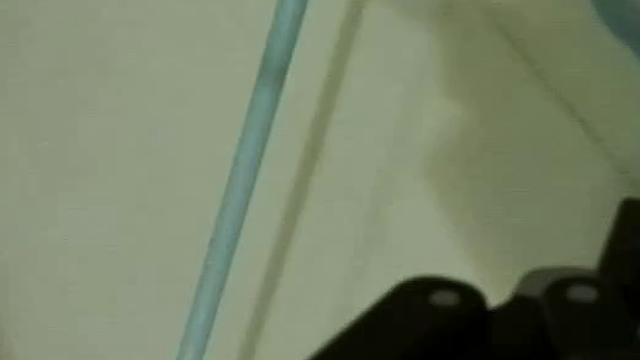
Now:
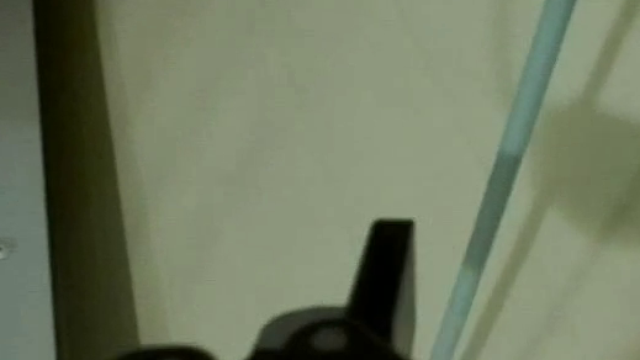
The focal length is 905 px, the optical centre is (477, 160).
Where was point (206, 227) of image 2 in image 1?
out of view
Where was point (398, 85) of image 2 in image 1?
out of view
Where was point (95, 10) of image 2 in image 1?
out of view
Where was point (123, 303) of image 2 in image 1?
out of view
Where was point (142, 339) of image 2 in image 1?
out of view
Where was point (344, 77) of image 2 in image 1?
out of view
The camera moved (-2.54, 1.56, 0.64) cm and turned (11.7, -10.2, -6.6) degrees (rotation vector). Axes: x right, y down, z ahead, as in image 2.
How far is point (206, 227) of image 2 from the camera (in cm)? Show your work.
Same point in image 1: out of view, so can't triangulate
Depth ≈ 53.4 cm
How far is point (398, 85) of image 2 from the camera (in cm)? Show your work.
Same point in image 1: out of view, so can't triangulate
Depth ≈ 39.9 cm
